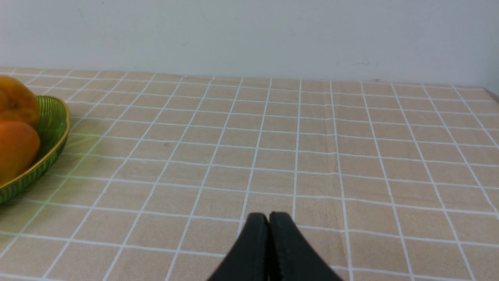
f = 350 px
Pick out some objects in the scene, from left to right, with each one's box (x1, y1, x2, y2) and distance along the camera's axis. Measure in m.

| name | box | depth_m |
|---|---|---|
| green bowl | [0, 96, 70, 204] | 0.417 |
| orange fruit | [0, 75, 39, 128] | 0.384 |
| orange fruit | [0, 121, 40, 186] | 0.344 |

